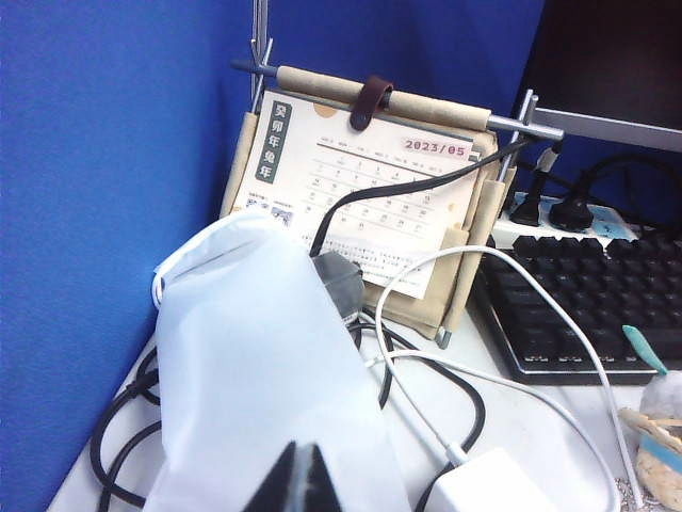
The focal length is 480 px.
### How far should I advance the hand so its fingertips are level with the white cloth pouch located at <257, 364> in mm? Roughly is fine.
112mm

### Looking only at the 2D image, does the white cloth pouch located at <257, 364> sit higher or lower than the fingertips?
higher

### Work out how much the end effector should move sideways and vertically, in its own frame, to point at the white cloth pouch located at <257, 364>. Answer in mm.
left 36mm, then down 77mm

